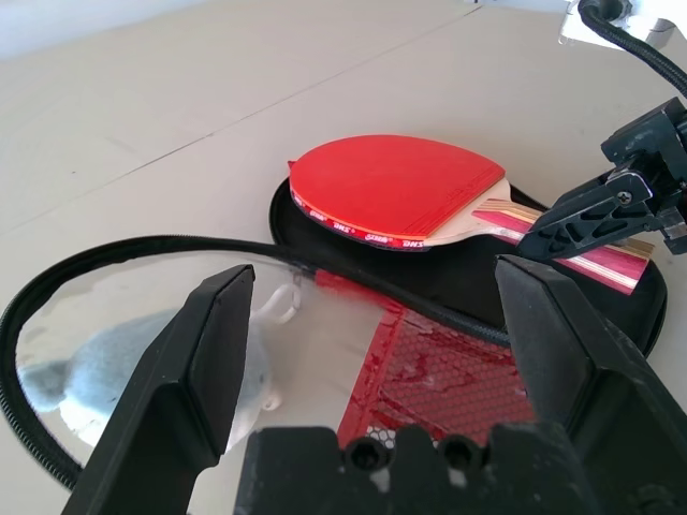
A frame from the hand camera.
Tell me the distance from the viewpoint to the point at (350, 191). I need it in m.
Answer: Somewhere near 0.310 m.
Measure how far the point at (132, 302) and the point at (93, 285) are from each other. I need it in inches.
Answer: It comes to 1.4 in.
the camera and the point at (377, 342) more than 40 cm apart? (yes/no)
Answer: No
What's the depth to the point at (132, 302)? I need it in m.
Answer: I'd estimate 0.279 m.
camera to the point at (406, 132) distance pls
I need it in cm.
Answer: 44.1 cm from the camera.
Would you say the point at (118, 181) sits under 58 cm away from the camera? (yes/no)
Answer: Yes
